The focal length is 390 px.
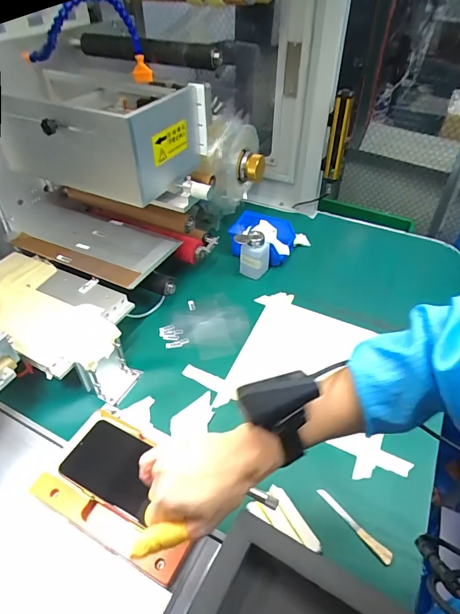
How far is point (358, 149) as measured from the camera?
3.948ft

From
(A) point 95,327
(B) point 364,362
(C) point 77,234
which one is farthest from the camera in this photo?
(C) point 77,234

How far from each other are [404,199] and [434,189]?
8.5 centimetres

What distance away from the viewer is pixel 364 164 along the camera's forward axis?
1198mm

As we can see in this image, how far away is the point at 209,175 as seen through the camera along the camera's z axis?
2.505 ft

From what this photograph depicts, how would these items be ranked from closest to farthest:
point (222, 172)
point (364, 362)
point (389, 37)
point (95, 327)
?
1. point (364, 362)
2. point (95, 327)
3. point (222, 172)
4. point (389, 37)

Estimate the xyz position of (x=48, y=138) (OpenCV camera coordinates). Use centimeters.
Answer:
(-27.8, -25.8, 59.5)

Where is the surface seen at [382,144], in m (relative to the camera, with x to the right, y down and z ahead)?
(0.440, -0.469, 1.119)

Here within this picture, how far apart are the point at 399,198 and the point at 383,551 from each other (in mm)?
1022

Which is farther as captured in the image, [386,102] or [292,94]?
[386,102]

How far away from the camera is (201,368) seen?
695 mm

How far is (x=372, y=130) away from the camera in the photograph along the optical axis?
109.1 cm

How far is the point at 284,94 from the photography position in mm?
867

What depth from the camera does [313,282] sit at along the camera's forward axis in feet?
2.934

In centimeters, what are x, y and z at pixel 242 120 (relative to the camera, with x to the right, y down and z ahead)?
(2.8, -40.6, 84.8)

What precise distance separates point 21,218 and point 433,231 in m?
1.157

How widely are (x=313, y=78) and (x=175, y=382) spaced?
0.705m

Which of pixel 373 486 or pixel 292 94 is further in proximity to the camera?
pixel 292 94

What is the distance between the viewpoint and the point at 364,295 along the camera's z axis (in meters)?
0.875

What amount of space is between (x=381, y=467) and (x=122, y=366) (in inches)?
17.45

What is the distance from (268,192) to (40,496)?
0.891 metres

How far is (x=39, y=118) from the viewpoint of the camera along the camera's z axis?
0.580 metres
